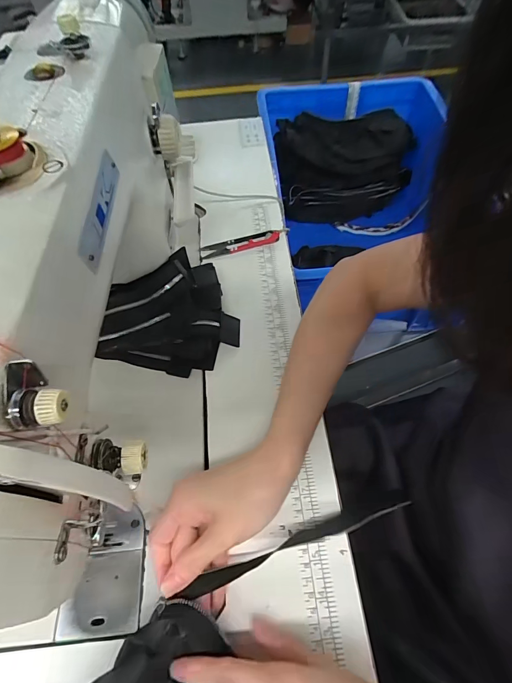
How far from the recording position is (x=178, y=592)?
0.260 m

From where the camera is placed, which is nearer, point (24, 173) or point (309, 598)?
point (24, 173)

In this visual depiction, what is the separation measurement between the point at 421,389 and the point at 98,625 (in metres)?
0.971

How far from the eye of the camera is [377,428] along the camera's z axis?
1.682ft

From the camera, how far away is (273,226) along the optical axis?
493 millimetres

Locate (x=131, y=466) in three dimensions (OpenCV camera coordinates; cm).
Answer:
(-7.3, 7.3, 21.4)

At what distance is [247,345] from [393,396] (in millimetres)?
766

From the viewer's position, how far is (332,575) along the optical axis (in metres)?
0.291

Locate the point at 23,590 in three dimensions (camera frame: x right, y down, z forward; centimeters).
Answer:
(-9.4, 10.1, 14.9)

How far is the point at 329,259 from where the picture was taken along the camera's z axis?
2.098 feet

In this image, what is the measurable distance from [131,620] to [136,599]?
13mm

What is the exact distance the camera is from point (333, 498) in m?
0.319

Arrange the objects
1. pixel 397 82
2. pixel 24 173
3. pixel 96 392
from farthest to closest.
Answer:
pixel 397 82
pixel 96 392
pixel 24 173

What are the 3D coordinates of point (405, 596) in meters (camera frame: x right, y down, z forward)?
(0.164, 0.280, 0.403)

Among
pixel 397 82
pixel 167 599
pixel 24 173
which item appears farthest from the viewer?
pixel 397 82

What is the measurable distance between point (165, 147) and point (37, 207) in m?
0.227

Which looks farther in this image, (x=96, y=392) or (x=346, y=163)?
(x=346, y=163)

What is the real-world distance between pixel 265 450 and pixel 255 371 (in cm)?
11.7

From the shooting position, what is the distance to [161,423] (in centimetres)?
35.9

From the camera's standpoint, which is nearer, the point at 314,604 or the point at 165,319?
the point at 314,604

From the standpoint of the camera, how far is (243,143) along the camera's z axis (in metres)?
0.619

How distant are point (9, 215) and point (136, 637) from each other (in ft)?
0.896

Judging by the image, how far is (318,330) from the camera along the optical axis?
1.066 feet
